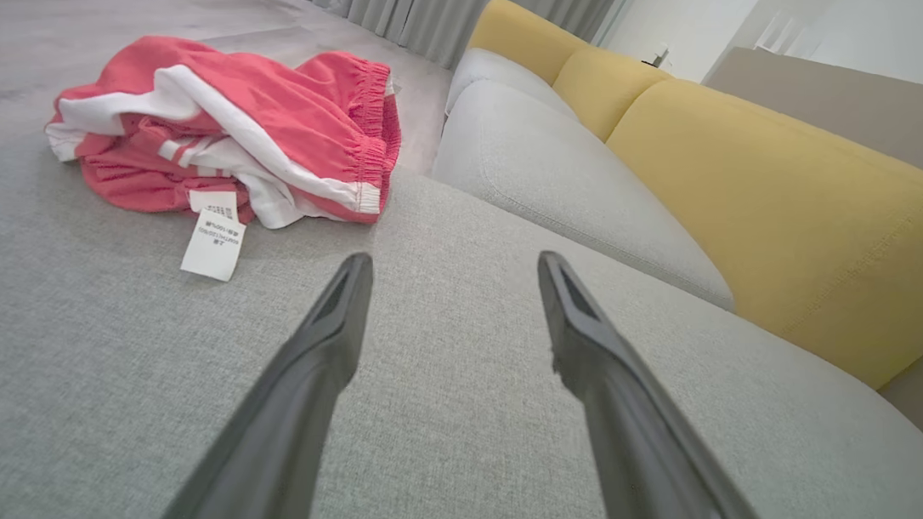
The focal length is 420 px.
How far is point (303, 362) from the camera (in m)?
0.07
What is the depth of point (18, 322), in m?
0.17
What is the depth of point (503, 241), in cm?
40.1
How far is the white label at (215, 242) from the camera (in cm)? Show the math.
Physical size ≈ 3.3 cm
Edges: (204, 275), (224, 217)
Size in pixels = sqrt((224 - 204)^2 + (275 - 217)^2) = 61 px
Distance = focal length * physical size / size in pixels = 420 * 3.3 / 61 = 22.7 cm
